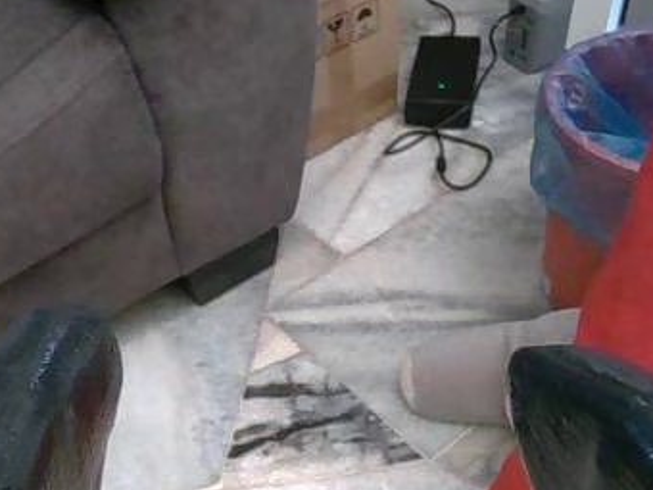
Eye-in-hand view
quick check: the point at (398,289) or the point at (248,166) closer to cam?
Answer: The point at (248,166).
Could you estimate how far the point at (356,208) is from the camera?
Answer: 108.5 centimeters.
Please tell me whether the point at (139,0) or the point at (433,229) is farther from the camera.
Answer: The point at (433,229).
Taking depth into account, what's the distance between the point at (398,289) and the point at (248,166)?
Answer: 25.7 centimeters.
Find the distance between the point at (363,39) and the camera.
Answer: 111.1 centimeters.
